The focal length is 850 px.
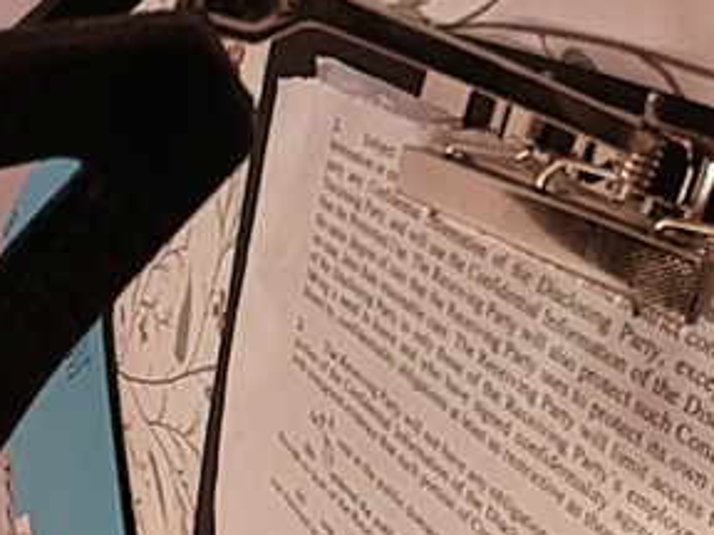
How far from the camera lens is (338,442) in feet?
0.611

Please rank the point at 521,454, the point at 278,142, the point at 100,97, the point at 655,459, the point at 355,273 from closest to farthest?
the point at 100,97 < the point at 655,459 < the point at 521,454 < the point at 355,273 < the point at 278,142

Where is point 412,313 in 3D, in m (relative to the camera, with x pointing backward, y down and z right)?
(-0.164, 0.009, 0.011)

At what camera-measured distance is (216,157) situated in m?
0.077

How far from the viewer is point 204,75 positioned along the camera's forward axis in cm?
7.2

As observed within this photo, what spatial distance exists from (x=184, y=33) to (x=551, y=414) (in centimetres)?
8.8

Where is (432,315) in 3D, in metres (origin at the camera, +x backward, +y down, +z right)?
(-0.158, 0.009, 0.014)

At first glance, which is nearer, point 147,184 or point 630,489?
point 147,184

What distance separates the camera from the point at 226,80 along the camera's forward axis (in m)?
0.074

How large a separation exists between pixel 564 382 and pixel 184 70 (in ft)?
0.270

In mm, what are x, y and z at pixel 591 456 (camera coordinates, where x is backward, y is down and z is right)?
(-124, 29, 35)

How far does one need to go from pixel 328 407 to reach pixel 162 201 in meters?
0.119

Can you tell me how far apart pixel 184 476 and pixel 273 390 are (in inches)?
3.86

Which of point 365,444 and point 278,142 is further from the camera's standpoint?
point 278,142

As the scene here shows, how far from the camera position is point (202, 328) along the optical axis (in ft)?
0.911

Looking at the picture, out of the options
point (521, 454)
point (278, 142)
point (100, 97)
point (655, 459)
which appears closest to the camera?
point (100, 97)

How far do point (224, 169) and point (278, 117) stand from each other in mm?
147

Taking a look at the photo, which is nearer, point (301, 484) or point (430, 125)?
point (430, 125)

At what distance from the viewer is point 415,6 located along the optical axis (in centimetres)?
17.8

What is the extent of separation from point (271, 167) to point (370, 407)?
78 millimetres

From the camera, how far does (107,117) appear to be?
71 millimetres

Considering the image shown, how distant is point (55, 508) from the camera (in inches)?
17.49

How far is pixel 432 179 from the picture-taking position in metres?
0.146
